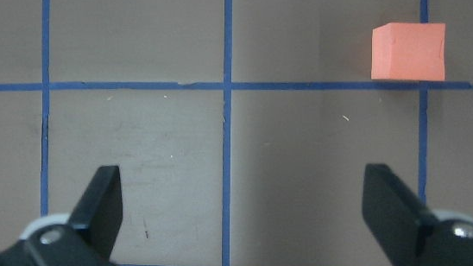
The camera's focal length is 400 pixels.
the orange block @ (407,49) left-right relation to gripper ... right
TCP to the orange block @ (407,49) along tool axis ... 295 mm
